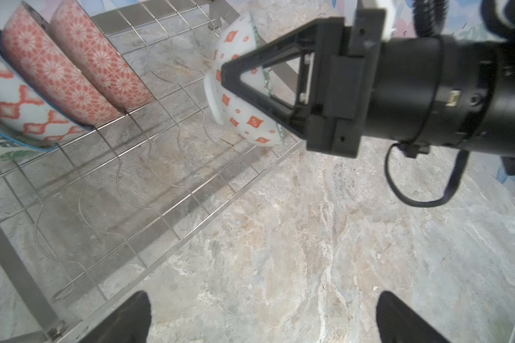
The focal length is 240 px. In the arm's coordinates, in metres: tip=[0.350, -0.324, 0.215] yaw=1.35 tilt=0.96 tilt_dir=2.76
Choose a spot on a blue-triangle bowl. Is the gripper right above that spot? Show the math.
Blue-triangle bowl: pixel (0, 87)
Where the gripper would land: (224, 301)
Gap right in the image: about -0.191 m
Gap up in the image: about 0.139 m
Image right, in the arm's axes = (cos(yaw), sin(yaw)) = (cos(1.35), sin(1.35)) = (0.219, 0.976)
Image up, in the arm's axes = (-sin(yaw), cos(yaw)) = (-0.976, 0.219)
Move = gap right * image right + gap up * image up = -0.191 * (0.219, 0.976) + 0.139 * (-0.976, 0.219) = (-0.177, -0.156) m
Goal = tip + move = (0.350, -0.324) + (-0.177, -0.156) = (0.173, -0.480) m
Distance to move = sqrt((-0.177)^2 + (-0.156)^2) = 0.236 m
Lined up (within 0.02 m)? 0.236 >= 0.02, so no
